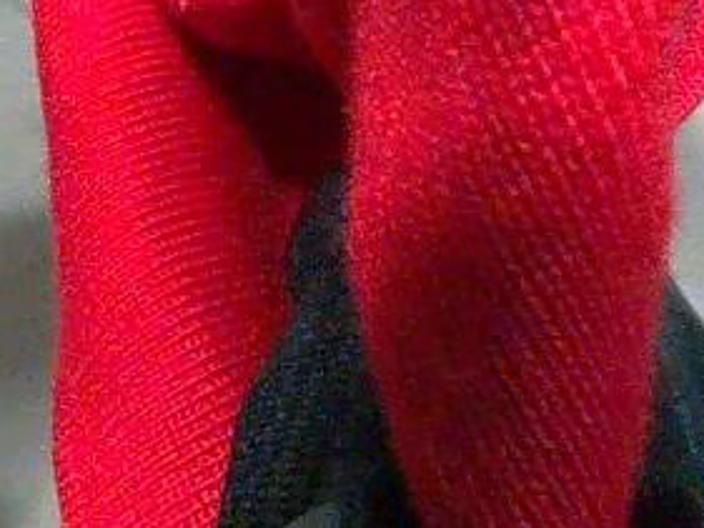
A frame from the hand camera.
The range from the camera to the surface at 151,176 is 99 millimeters.
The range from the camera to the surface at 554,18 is 51 millimeters.
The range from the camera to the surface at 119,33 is 103 millimeters.
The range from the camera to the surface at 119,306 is 97 millimeters.
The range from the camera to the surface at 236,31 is 97 millimeters.
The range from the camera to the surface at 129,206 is 98 millimeters.
